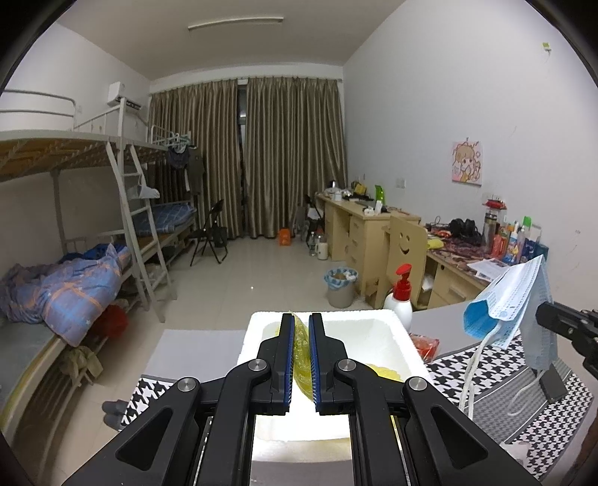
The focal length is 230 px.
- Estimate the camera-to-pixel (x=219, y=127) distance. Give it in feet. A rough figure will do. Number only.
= 10
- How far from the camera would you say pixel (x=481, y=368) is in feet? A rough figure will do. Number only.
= 1
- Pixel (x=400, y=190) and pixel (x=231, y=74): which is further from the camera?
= pixel (x=231, y=74)
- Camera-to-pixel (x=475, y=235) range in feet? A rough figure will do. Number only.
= 4
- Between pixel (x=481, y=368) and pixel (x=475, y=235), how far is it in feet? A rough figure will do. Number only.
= 4
